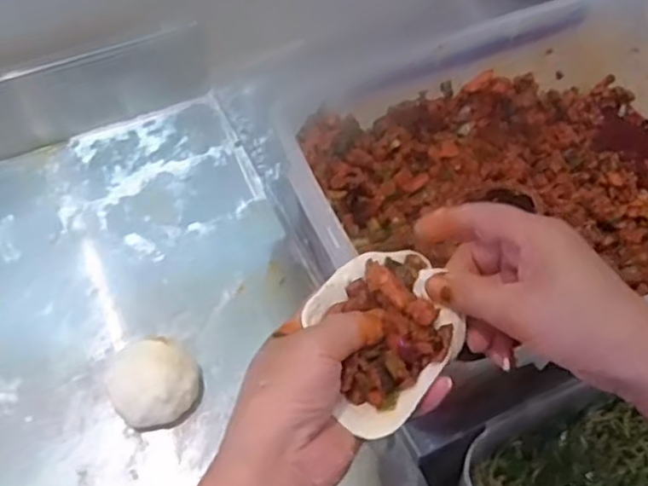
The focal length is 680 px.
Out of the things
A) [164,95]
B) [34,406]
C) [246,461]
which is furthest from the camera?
[164,95]

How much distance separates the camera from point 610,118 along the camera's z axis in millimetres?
743

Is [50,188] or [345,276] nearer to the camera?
[345,276]

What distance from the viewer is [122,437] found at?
55.8cm

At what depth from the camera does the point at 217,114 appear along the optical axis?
768 millimetres

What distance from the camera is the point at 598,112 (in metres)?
0.74

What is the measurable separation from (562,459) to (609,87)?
1.416 ft

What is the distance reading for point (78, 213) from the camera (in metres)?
0.69

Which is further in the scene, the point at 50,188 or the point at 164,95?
the point at 164,95

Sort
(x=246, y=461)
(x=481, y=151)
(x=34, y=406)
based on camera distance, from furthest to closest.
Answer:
(x=481, y=151), (x=34, y=406), (x=246, y=461)

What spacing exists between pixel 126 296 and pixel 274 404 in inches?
14.29

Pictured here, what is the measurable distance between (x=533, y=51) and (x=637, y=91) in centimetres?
14.8

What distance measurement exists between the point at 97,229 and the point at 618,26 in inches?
23.10

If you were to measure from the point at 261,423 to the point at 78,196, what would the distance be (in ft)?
1.55

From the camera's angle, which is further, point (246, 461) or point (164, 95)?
point (164, 95)

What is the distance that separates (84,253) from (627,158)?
0.56 meters

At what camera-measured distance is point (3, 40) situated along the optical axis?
75.5cm

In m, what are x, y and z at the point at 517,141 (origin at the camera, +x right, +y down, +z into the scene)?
(0.191, -0.101, 0.669)

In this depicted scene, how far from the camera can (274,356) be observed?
1.086 ft

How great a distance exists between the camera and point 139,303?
0.63 meters

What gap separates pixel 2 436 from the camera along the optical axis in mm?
557

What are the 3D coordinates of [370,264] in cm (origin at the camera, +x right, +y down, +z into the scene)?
(2.6, 1.2, 37.2)

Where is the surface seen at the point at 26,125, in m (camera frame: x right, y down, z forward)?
(-0.320, -0.126, 0.728)
